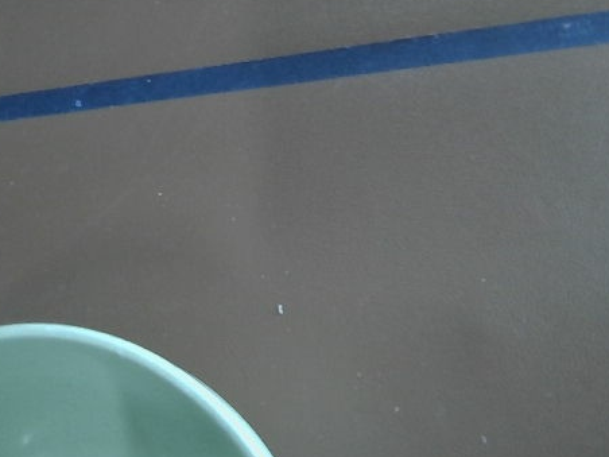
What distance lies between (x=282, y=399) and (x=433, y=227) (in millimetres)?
71

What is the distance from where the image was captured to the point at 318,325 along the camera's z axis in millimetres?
196

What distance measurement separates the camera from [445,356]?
0.188 metres

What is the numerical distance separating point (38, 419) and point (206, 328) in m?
0.058

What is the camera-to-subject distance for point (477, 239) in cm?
19.2

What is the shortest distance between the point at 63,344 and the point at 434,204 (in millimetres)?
118

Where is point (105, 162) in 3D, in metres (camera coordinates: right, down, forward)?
(-0.071, -0.024, 0.219)

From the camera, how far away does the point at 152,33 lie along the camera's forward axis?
8.81 inches

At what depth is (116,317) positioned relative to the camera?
8.20 inches

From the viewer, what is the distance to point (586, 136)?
0.628 ft

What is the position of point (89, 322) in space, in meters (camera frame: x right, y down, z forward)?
(-0.074, 0.033, 0.210)

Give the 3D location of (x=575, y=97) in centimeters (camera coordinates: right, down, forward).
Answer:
(8.1, -3.9, 19.4)

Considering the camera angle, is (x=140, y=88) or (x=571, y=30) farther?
(x=140, y=88)

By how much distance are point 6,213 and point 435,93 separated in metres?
0.157

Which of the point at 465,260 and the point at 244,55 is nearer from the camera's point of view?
the point at 465,260

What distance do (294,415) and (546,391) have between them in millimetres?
74

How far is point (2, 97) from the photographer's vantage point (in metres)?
0.231

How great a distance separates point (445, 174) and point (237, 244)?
69mm

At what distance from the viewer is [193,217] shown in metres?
0.209

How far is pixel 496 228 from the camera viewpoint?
192mm

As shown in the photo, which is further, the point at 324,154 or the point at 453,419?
the point at 324,154
